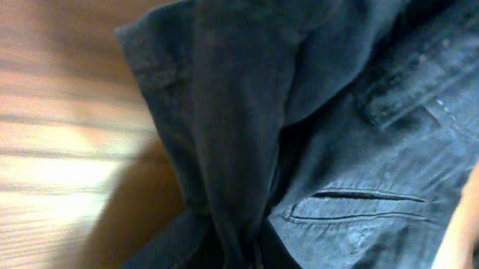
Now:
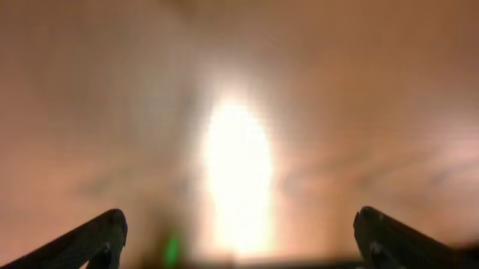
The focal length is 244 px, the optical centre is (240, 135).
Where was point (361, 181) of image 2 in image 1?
out of view
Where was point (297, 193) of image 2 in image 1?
out of view
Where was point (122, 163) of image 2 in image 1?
out of view
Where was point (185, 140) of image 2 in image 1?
out of view
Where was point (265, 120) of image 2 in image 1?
out of view
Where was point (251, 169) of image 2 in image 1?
out of view
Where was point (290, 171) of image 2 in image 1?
out of view
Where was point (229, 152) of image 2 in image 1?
out of view
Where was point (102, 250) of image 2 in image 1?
on the gripper
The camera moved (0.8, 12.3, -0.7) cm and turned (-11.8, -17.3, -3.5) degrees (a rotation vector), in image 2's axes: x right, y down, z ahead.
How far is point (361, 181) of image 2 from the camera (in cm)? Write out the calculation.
Same point in image 1: out of view, so can't triangulate
Depth ≈ 27.9 cm
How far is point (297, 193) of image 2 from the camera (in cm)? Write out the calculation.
Same point in image 1: out of view, so can't triangulate
Depth ≈ 27.9 cm
